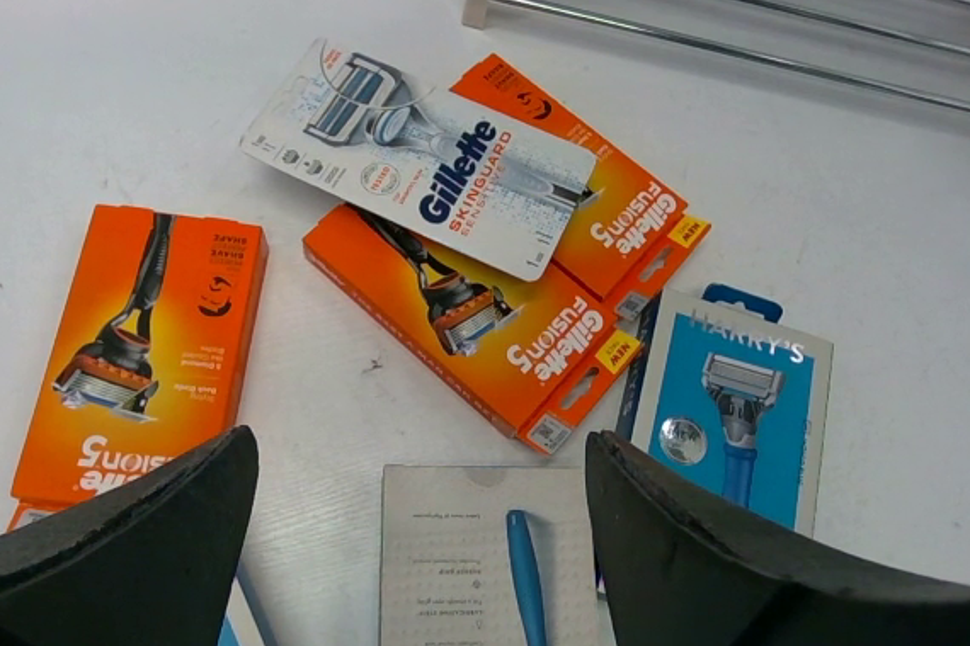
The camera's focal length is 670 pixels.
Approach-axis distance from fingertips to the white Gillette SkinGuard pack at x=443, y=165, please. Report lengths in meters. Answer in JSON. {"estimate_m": 0.270}
